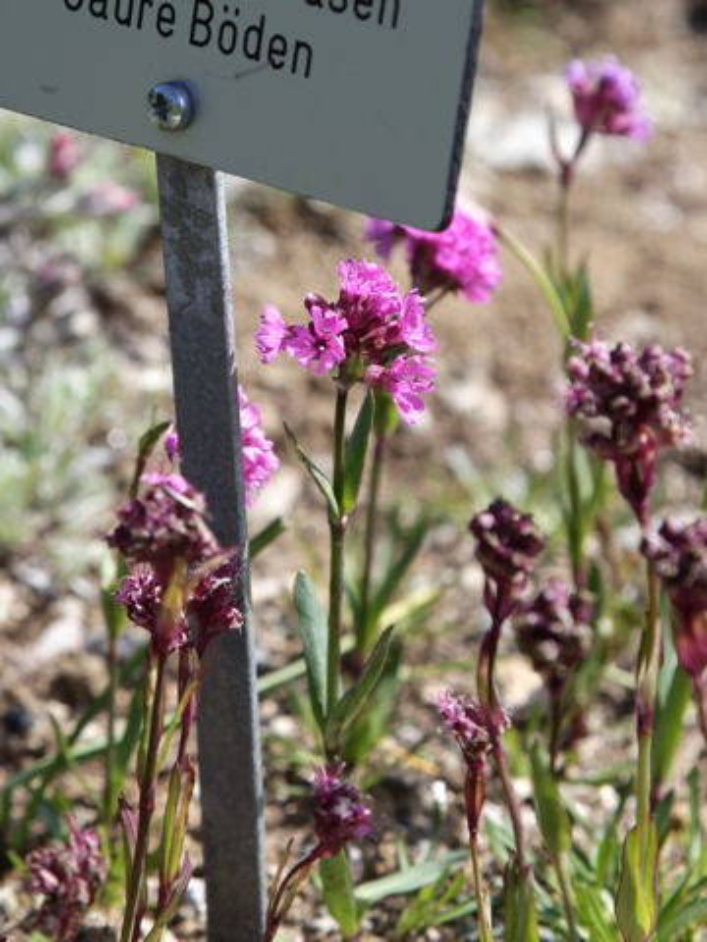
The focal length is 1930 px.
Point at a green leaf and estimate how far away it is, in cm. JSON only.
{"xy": [313, 642], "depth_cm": 36.0}
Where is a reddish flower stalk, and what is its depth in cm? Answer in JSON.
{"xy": [501, 601], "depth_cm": 30.2}
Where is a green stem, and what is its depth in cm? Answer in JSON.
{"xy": [334, 556], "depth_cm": 34.4}
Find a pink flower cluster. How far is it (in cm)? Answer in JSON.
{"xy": [629, 409], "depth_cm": 30.1}
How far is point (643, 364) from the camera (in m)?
0.305
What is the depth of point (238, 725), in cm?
35.6
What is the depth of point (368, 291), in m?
0.323
